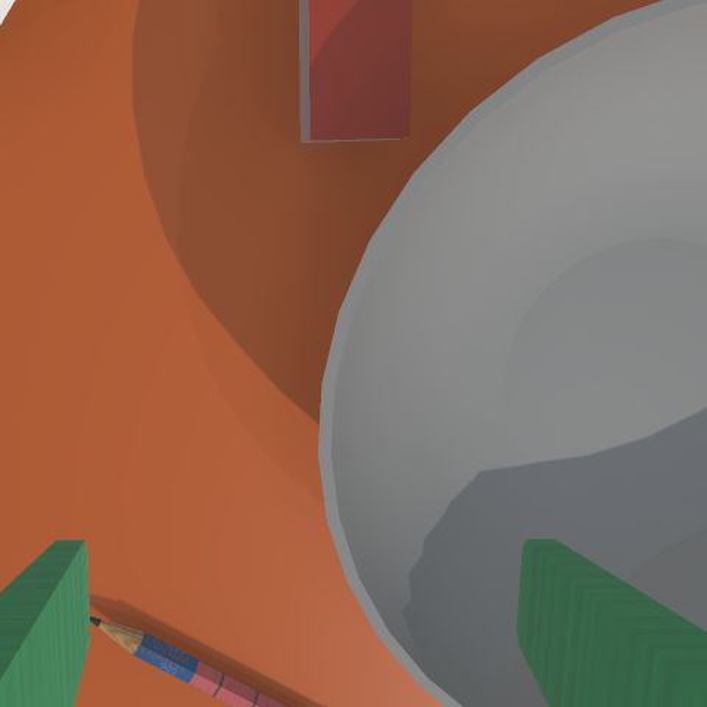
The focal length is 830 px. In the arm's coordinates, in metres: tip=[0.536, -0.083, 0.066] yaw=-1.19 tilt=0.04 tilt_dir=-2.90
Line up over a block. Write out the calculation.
Block: at (355, 69)
Spot straight below the gripper: (272, 375)
Offset right in the picture ≈ 0.017 m
Offset up in the picture ≈ 0.081 m
Picture right, in the arm's axes = (cos(yaw), sin(yaw)) = (cos(-1.19), sin(-1.19)) = (0.372, -0.928)
Picture up, in the arm's axes = (-sin(yaw), cos(yaw)) = (0.928, 0.372)
Move = offset right × picture right + offset up × picture up = 0.017 × (0.372, -0.928) + 0.081 × (0.928, 0.372) = (0.081, 0.014) m
New position = tip + move = (0.536, -0.083) + (0.081, 0.014) = (0.617, -0.069) m
Distance to move = √(0.081² + 0.014²) = 0.082 m
Lined up already (within 0.02 m)? 0.082 ≥ 0.02, so no
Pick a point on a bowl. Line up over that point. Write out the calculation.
Bowl: at (530, 358)
Spot straight below the gripper: (272, 375)
Offset right in the picture ≈ 0.073 m
Offset up in the picture ≈ 0.005 m
Picture right, in the arm's axes = (cos(yaw), sin(yaw)) = (cos(-1.19), sin(-1.19)) = (0.372, -0.928)
Picture up, in the arm's axes = (-sin(yaw), cos(yaw)) = (0.928, 0.372)
Move = offset right × picture right + offset up × picture up = 0.073 × (0.372, -0.928) + 0.005 × (0.928, 0.372) = (0.032, -0.066) m
New position = tip + move = (0.536, -0.083) + (0.032, -0.066) = (0.568, -0.149) m
Distance to move = √(0.032² + (-0.066)²) = 0.073 m
Lined up already (within 0.02 m)? 0.073 ≥ 0.02, so no
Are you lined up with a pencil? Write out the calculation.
Pencil: at (184, 666)
Spot straight below the gripper: (272, 375)
Offset right in the picture ≈ -0.027 m
Offset up in the picture ≈ -0.091 m
Picture right, in the arm's axes = (cos(yaw), sin(yaw)) = (cos(-1.19), sin(-1.19)) = (0.372, -0.928)
Picture up, in the arm's axes = (-sin(yaw), cos(yaw)) = (0.928, 0.372)
Move = offset right × picture right + offset up × picture up = -0.027 × (0.372, -0.928) + (-0.091) × (0.928, 0.372) = (-0.094, -0.009) m
New position = tip + move = (0.536, -0.083) + (-0.094, -0.009) = (0.442, -0.092) m
Distance to move = √((-0.094)² + (-0.009)²) = 0.094 m
Lined up (within 0.02 m)? 0.094 ≥ 0.02, so no
